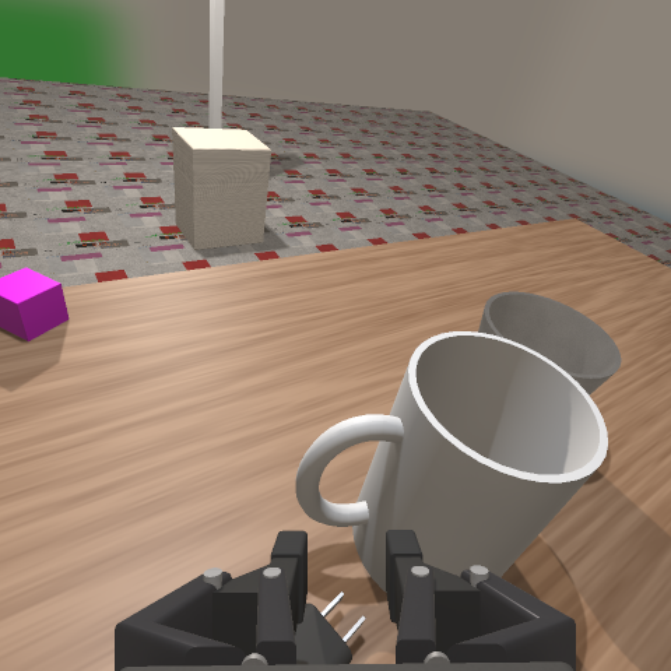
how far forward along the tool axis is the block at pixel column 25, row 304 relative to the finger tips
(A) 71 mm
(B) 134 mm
B
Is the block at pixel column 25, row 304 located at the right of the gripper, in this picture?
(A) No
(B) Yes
A
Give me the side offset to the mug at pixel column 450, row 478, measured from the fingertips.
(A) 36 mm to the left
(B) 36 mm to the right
B
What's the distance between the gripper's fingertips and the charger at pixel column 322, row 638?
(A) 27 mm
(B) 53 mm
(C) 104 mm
B
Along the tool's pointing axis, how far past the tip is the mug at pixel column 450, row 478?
13 mm
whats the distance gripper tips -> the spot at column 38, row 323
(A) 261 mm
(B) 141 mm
A
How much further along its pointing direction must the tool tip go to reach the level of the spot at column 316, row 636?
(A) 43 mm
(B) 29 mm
B
